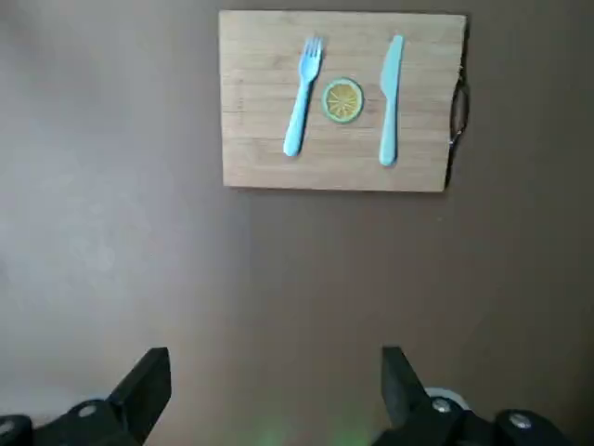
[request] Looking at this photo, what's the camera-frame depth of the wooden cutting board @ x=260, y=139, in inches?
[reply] 20.6 in
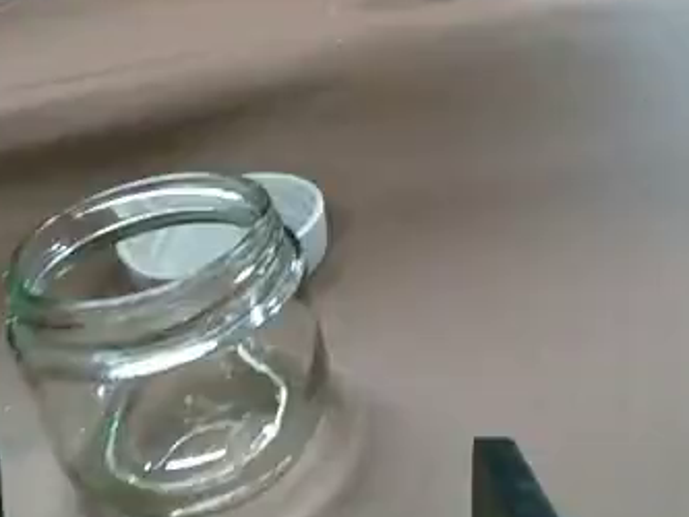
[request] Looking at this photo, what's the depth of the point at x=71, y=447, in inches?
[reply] 9.0 in
